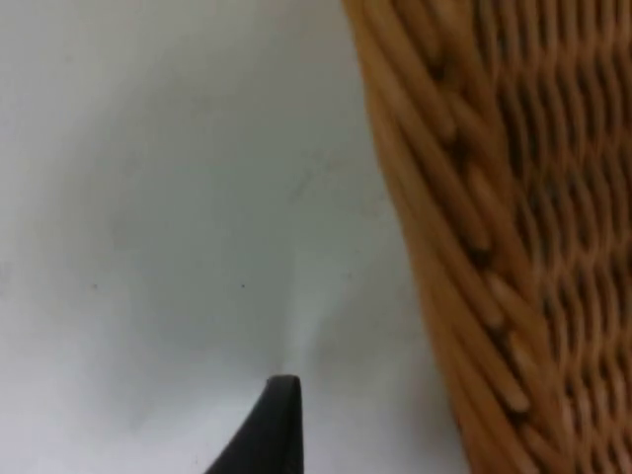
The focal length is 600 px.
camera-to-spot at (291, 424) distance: 13 centimeters
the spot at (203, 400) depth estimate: 14 centimeters
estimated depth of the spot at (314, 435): 15 centimeters
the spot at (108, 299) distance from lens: 13 centimeters
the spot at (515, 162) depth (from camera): 15 centimeters
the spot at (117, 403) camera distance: 13 centimeters
